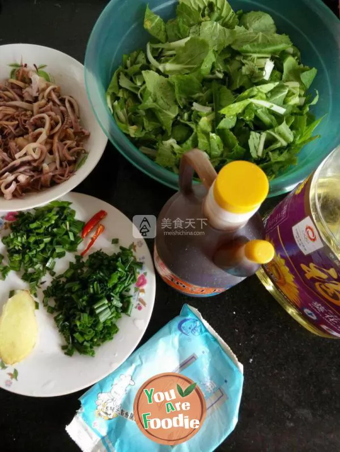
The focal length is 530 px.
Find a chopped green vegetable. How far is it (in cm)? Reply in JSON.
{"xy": [92, 298], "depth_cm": 62.0}
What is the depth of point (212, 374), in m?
0.625
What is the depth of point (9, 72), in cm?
66.8
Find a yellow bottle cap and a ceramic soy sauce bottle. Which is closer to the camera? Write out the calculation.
Yellow bottle cap: pixel (241, 187), depth ≈ 42.8 cm
Ceramic soy sauce bottle: pixel (212, 227), depth ≈ 48.0 cm
Depths: 42.8 < 48.0
Closer to the camera: yellow bottle cap
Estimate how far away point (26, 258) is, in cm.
63.6
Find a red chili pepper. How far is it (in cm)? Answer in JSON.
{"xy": [93, 239], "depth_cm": 65.2}
